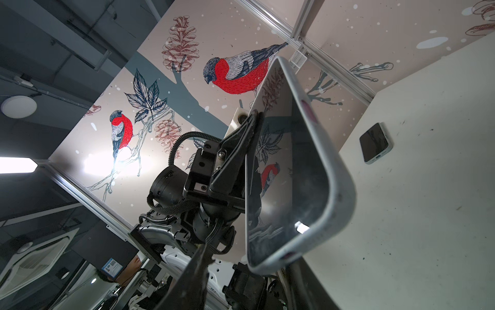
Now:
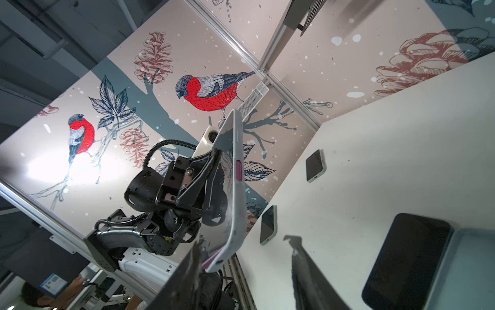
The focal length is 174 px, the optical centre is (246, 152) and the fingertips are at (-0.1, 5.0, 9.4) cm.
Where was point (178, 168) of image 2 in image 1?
[207, 152]
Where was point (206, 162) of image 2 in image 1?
[241, 136]
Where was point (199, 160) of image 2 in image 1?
[233, 137]
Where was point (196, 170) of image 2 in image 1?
[229, 151]
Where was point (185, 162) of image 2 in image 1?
[215, 146]
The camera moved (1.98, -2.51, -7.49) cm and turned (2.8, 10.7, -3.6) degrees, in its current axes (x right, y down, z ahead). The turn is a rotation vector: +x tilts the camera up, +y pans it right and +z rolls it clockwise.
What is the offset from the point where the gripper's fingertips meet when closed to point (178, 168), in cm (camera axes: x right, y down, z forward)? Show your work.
Match in image 1: (207, 152)
Lens distortion: small, but non-square pixels can throw off triangulation
Depth by eye ≈ 25.1 cm
Right of the camera ≈ -9.9 cm
Down from the camera ≈ 2.1 cm
From the fingertips = (right, down, depth) − fingertips = (-9.9, 2.1, 25.1) − (-0.1, 5.0, 9.4) = (-9.8, -2.9, 15.7) cm
Between the fingers? no
